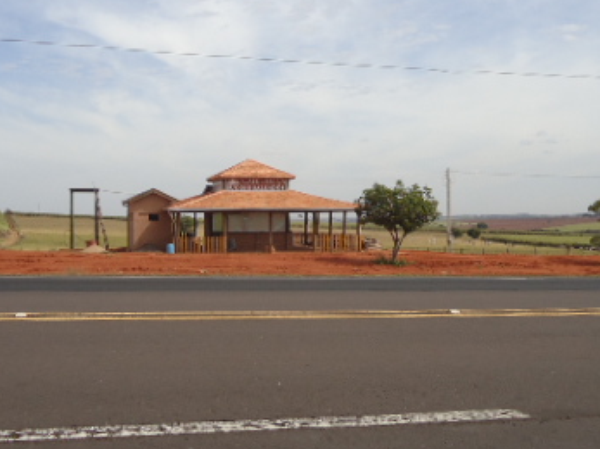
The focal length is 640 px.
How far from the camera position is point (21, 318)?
29.9 ft

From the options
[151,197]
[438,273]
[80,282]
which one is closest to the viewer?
[80,282]

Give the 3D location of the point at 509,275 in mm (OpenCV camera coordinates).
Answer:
(6701, 1628, 20893)

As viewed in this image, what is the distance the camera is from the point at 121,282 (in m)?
15.9

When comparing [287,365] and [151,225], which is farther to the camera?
[151,225]

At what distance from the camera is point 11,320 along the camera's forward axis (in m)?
8.96

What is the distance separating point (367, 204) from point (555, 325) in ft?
55.9

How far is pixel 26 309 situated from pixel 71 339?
2.87m

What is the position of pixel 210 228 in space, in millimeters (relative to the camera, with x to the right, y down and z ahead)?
(-4725, 217, 32920)

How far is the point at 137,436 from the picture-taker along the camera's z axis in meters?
4.48

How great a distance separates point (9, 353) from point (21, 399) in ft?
6.00

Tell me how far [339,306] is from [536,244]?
48.6 metres

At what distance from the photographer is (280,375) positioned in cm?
621

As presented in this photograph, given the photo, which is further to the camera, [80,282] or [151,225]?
[151,225]

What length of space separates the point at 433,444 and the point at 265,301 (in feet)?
24.8

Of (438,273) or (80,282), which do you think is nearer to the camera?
(80,282)

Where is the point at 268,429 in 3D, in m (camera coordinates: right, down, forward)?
(-0.24, 1.49, 4.70)

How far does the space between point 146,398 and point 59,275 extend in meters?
13.8

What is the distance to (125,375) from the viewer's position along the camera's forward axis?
6.07 meters

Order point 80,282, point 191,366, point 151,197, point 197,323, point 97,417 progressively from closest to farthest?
point 97,417
point 191,366
point 197,323
point 80,282
point 151,197

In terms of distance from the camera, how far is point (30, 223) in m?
71.0

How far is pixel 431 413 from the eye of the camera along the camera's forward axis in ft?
17.0

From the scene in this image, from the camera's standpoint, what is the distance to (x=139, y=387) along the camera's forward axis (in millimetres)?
5676
